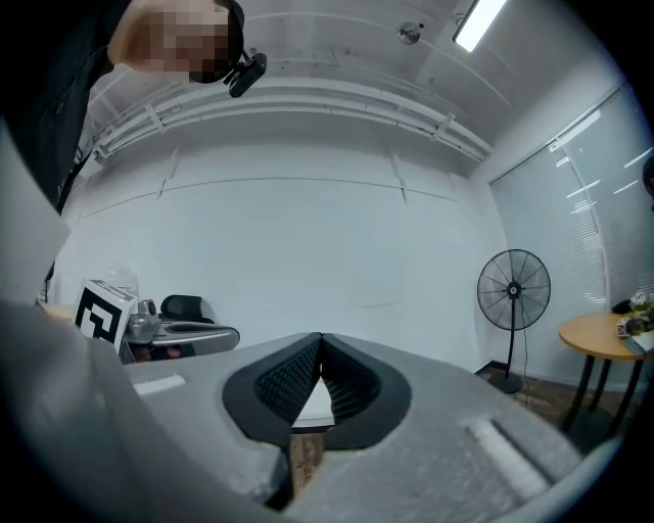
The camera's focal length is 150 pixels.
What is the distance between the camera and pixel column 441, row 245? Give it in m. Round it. 1.31m
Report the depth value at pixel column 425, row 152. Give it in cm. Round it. 159cm
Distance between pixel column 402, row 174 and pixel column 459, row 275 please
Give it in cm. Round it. 122cm
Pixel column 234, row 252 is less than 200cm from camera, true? Yes
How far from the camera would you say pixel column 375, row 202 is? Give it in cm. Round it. 131cm
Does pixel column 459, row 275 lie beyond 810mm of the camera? Yes
